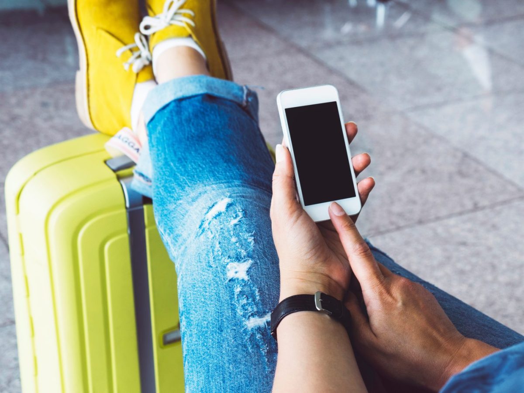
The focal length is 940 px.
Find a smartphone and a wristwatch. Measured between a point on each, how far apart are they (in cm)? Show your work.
Smartphone: at (318, 149), depth ~ 89.0 cm
Wristwatch: at (311, 305), depth ~ 79.1 cm
Difference in the image plane ~ 13.7 cm
Depth difference = 89.0 - 79.1 = 9.9 cm
Straight-line distance = sqrt(difference in the image plane**2 + depth difference**2) = sqrt(13.7**2 + 9.9**2) = 16.9 cm
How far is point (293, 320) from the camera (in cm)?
78.4
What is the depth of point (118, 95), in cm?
118.6
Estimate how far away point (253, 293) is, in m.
0.847
